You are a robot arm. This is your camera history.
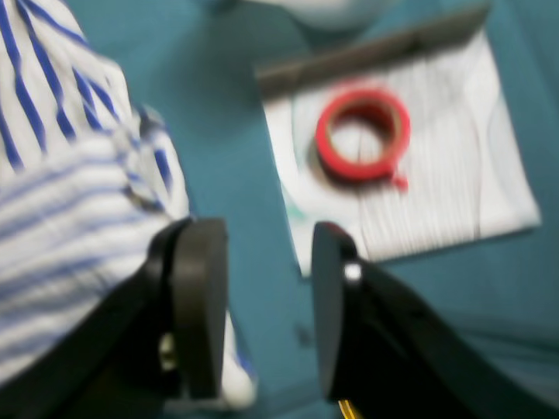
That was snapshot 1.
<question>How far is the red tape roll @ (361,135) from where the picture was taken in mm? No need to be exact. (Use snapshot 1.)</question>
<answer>~222 mm</answer>
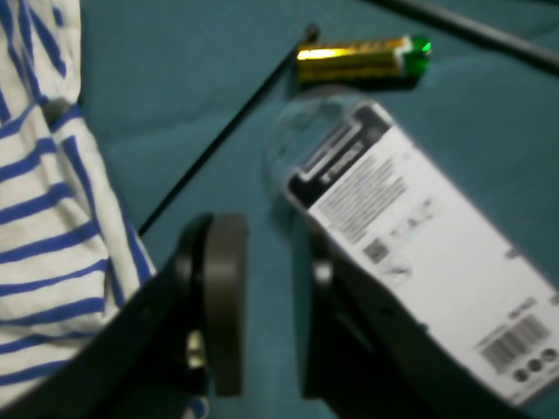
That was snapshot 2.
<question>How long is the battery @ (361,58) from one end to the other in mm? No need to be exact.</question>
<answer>~49 mm</answer>
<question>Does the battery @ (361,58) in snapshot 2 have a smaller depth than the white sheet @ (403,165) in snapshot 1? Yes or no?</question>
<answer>yes</answer>
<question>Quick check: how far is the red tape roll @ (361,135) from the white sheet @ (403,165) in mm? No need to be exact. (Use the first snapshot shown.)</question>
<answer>~27 mm</answer>
